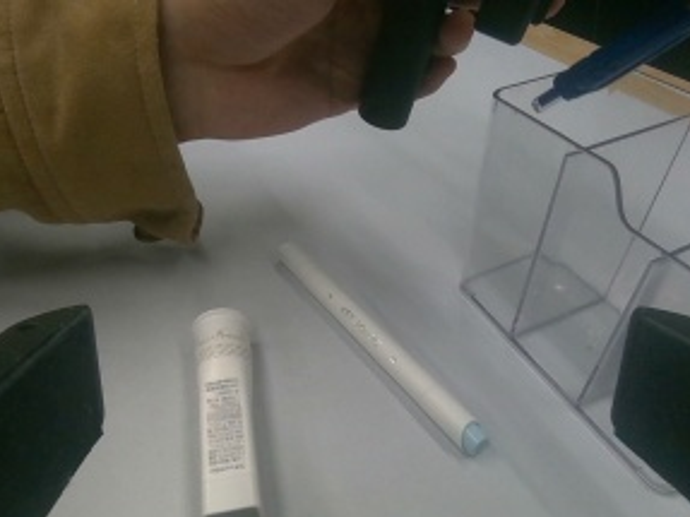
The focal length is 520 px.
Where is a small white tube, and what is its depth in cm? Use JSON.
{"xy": [232, 508], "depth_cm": 17.2}
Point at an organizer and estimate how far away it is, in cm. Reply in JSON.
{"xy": [614, 229], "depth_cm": 16.5}
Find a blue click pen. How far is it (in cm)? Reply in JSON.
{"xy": [650, 42], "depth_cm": 17.7}
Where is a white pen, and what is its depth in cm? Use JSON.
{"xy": [445, 409], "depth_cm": 20.4}
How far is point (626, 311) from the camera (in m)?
0.171
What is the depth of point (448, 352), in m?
0.239
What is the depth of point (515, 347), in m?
0.236
